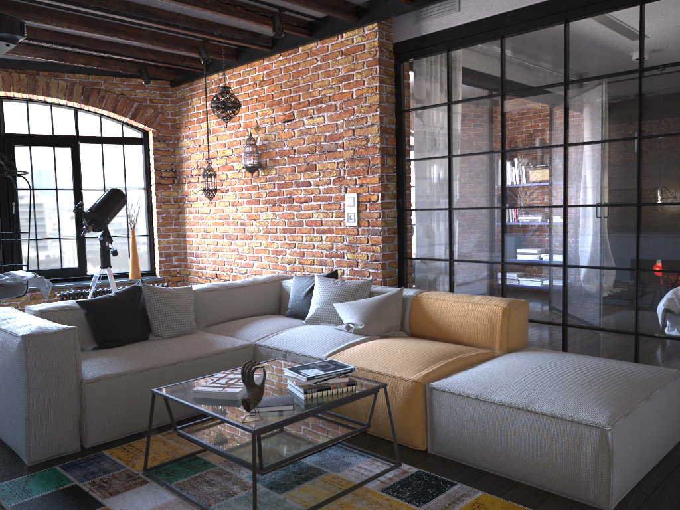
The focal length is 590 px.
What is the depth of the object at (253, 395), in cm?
226.5
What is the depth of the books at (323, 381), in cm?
264.5
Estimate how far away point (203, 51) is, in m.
5.095
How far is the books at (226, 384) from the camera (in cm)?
267.7
